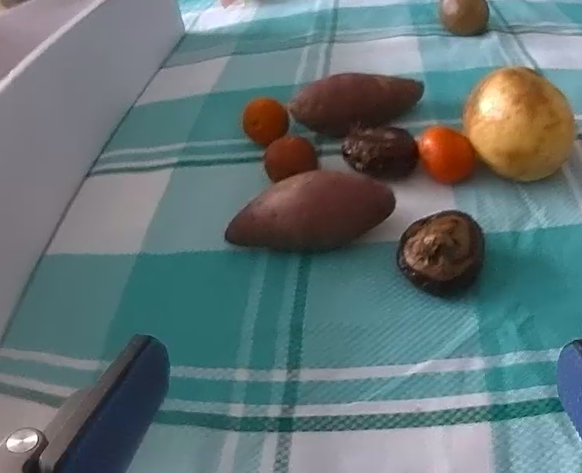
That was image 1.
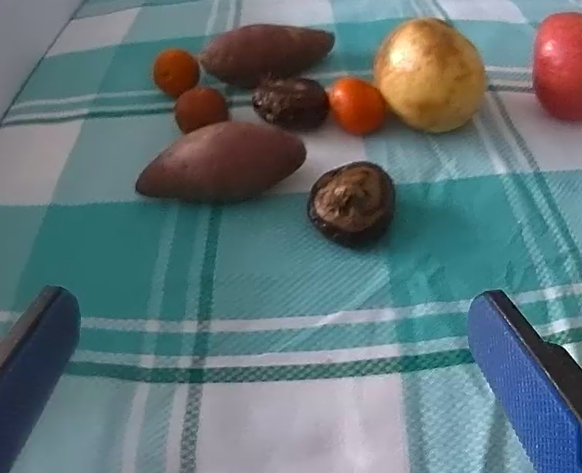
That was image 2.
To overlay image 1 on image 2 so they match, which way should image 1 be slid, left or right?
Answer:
left
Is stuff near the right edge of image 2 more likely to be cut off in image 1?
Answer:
yes
